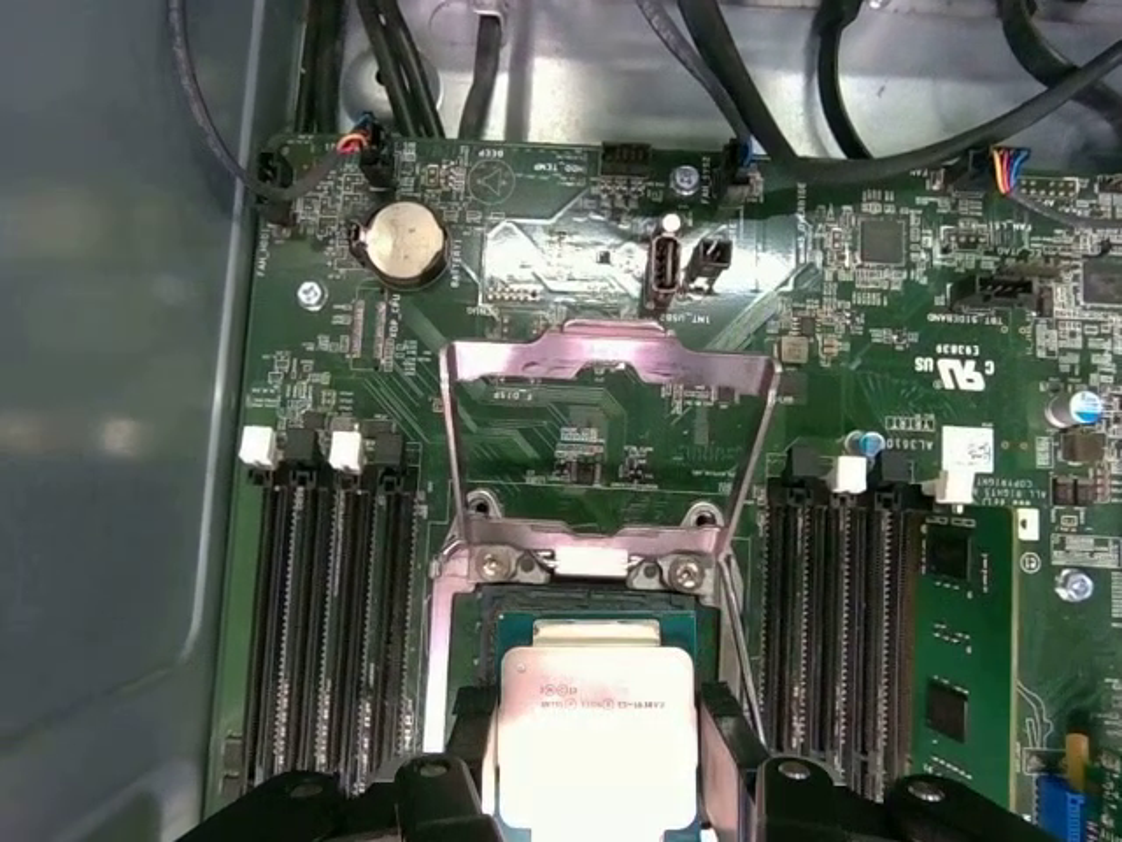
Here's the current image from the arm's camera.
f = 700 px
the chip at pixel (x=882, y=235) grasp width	0.5 inches
